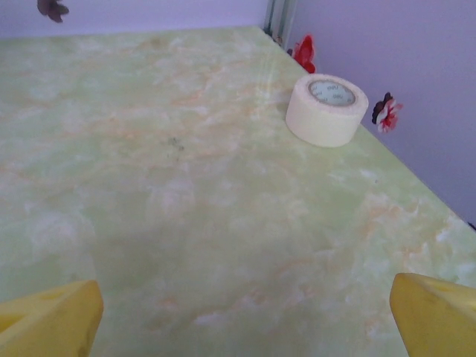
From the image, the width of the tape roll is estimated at 6.4 centimeters.
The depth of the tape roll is 24.1 centimeters.
